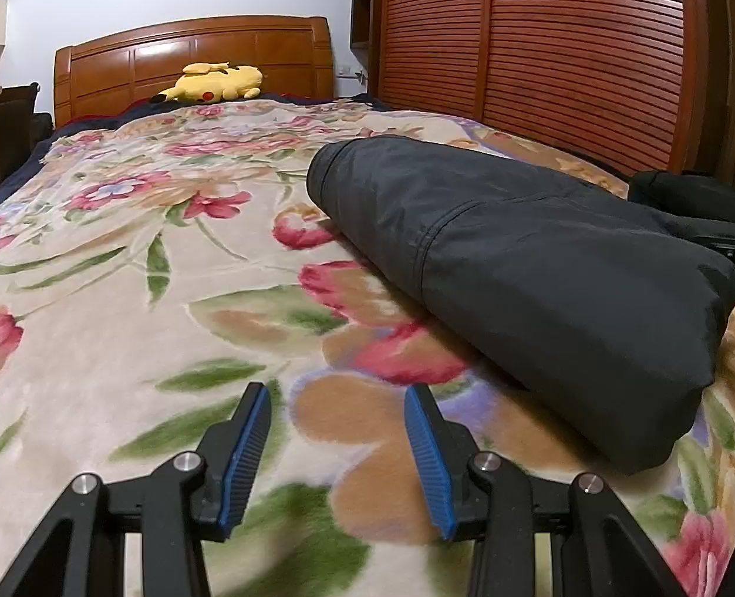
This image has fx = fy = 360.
Can you tell if the bed at pixel (78, 321) is closer to the camera than the yellow plush toy at pixel (216, 83)?
Answer: yes
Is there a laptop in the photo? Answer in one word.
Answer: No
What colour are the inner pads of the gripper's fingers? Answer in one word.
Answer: Blue
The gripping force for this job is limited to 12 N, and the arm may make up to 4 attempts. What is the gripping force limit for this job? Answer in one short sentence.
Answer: The gripping force limit is 12 N.
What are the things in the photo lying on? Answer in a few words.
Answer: A bed with a floral cover
